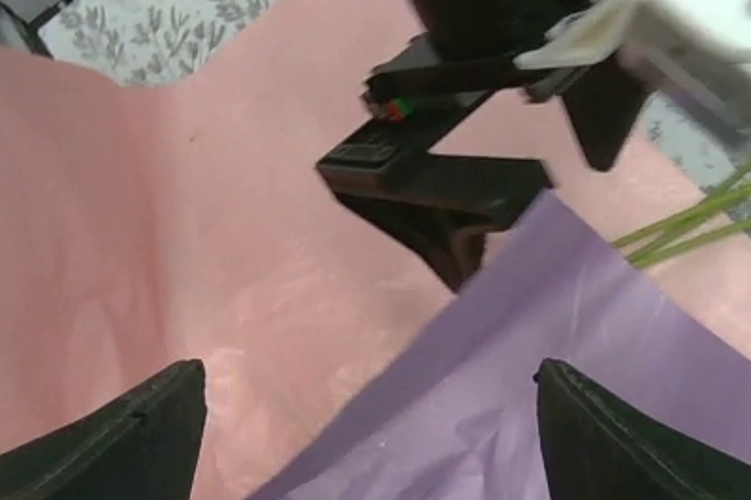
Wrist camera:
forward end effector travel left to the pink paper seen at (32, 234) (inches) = 7
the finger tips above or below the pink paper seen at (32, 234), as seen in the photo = below
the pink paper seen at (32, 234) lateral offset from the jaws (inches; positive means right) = -7
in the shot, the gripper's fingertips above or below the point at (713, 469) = above
